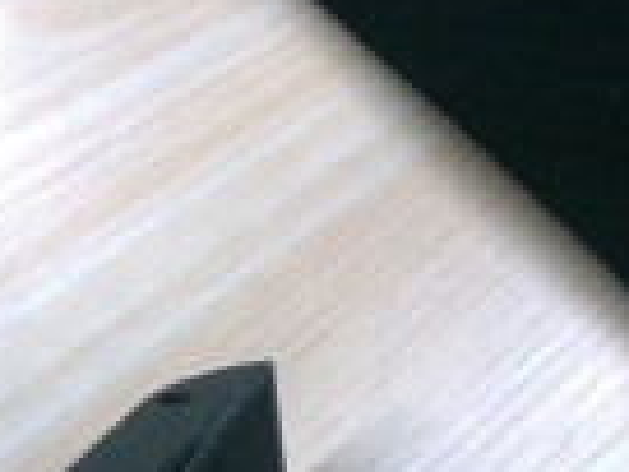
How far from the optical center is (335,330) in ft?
0.402

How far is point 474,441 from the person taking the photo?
4.37 inches

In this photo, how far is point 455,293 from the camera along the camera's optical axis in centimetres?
12.2

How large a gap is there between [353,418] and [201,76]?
5.7 cm

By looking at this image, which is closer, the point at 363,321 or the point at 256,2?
the point at 363,321

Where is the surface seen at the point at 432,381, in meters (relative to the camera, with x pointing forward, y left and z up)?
(0.116, -0.014, -0.017)

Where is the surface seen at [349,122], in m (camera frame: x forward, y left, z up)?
(0.139, -0.005, 0.015)

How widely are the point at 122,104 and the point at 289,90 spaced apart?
0.022 meters

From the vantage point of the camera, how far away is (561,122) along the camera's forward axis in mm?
111

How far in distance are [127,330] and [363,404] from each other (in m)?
0.031

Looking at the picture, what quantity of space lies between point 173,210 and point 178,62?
2.5cm

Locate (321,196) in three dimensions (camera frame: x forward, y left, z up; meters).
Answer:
(0.134, -0.001, 0.005)

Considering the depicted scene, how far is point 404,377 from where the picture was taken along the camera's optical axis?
11.7 cm

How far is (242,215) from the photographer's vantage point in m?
0.135

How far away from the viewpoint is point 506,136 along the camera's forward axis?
11.3cm

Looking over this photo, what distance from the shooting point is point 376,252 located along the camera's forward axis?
0.128 meters

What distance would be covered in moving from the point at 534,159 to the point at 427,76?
0.019 m

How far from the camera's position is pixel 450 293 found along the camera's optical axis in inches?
4.81
